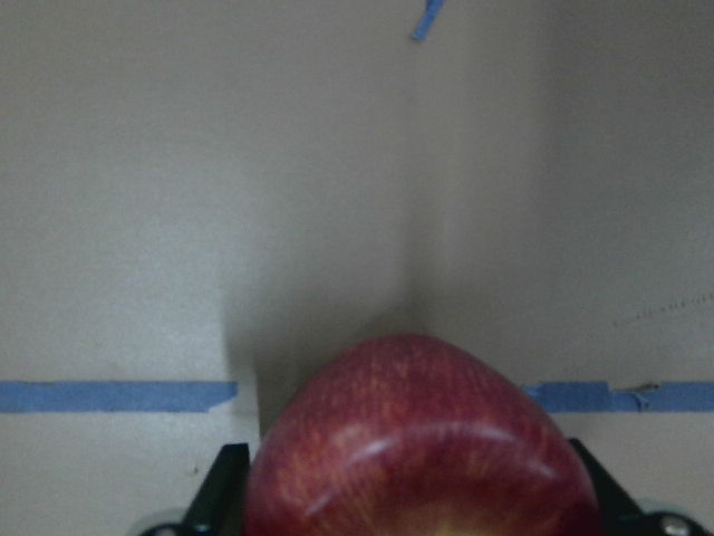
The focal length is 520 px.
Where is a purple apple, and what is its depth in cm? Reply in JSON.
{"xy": [407, 440], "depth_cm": 11.2}
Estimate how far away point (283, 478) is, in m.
0.116
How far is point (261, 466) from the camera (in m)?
0.123
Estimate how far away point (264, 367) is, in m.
0.152
